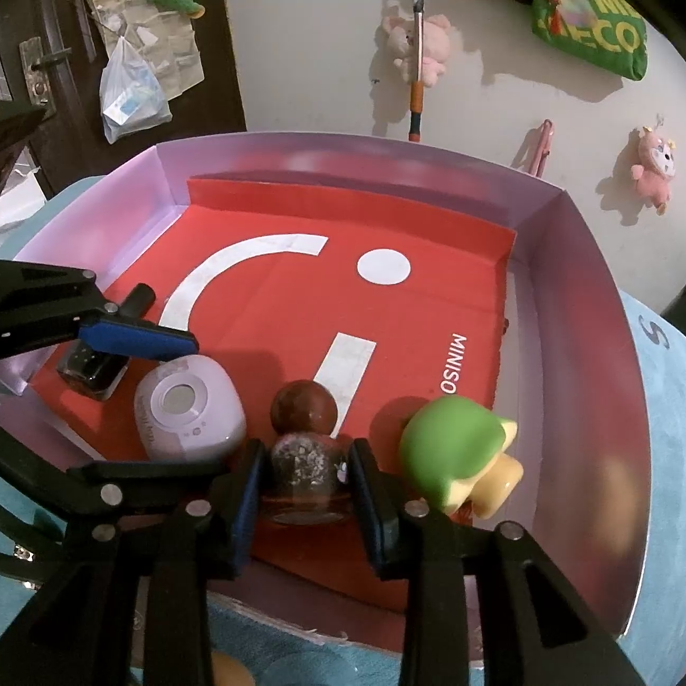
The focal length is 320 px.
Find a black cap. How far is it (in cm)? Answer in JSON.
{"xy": [94, 364], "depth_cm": 14.0}
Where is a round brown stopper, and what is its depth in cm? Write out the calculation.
Position in the image: (303, 409)
Endpoints: (270, 408), (336, 407)
Size in the image = √((336 − 270)² + (408 − 407)²) = 66 px
Actual size ≈ 2.6 cm
Distance from the camera = focal length × actual size / size in the image = 320 × 2.6 / 66 = 12.6 cm
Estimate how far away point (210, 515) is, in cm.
7.4
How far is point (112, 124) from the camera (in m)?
0.524
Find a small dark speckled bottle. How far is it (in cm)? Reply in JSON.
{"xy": [305, 465], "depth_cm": 10.0}
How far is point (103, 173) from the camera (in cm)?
63.9
